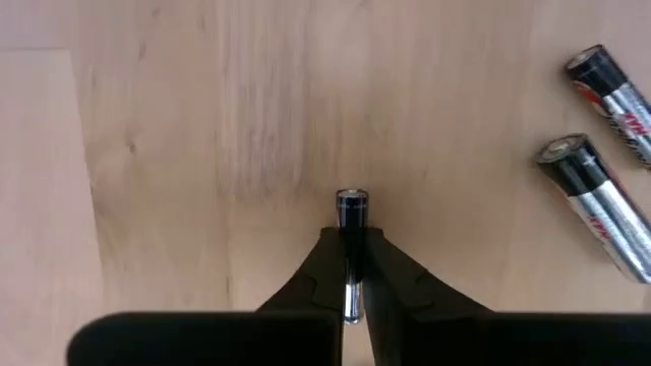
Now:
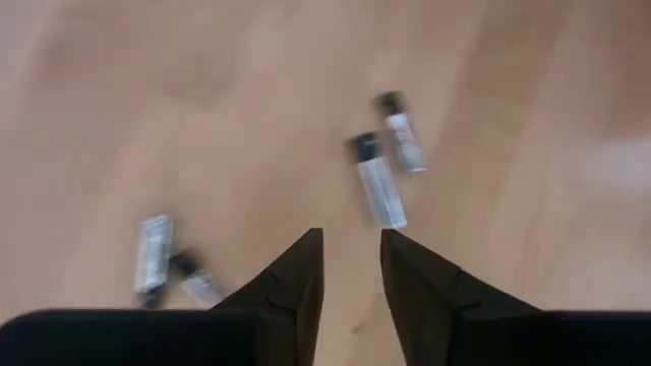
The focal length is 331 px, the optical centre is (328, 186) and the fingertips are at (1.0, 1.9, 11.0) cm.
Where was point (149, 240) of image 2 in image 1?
out of view
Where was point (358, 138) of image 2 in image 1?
[557, 156]
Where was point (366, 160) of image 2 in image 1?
[591, 189]
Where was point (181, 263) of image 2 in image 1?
out of view
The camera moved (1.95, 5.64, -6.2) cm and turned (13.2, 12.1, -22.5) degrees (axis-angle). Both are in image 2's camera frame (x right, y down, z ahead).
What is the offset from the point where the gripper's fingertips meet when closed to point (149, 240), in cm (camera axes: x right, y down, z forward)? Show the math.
In image 1: out of view, so can't triangulate
Depth ≈ 14.4 cm
Right of the camera = (x − centre x) × depth / focal length = (149 − 328) × 14.4 / 331 = -7.8 cm
Down from the camera = (y − centre y) × depth / focal length = (240 − 186) × 14.4 / 331 = 2.3 cm
Offset = (right, down, depth) − fingertips = (-7.8, 2.3, 14.4) − (1.0, 1.9, 11.0) = (-8.8, 0.4, 3.4) cm
Would closing now pinch that exact spot? no
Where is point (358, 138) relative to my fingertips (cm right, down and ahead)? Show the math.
In image 1: (557, 156)
Lens distortion: small
Corrected for the turn = (557, 156) rotated by (-13.2, -12.1, 22.5) degrees = (453, 301)
Disparity in y = 301 − 138 = 163 px
Pixels from centre = 301 − 186 = 115 px
Depth = (focal length × move down − pixels from centre × move ahead) / disparity = (331 × 5.64 − 115 × (-6.2)) / 163 = (1866.84 − (-713)) / 163 = 2579.84 / 163 = 15.8 cm
Right of the camera = (x − centre x) × depth / focal length = (358 − 328) × 15.8 / 331 = 1.4 cm
Down from the camera = (y − centre y) × depth / focal length = (138 − 186) × 15.8 / 331 = -2.3 cm
Offset = (right, down, depth) − fingertips = (1.4, -2.3, 15.8) − (1.0, 1.9, 11.0) = (0.4, -4.2, 4.8) cm
Would closing now pinch that exact spot? no
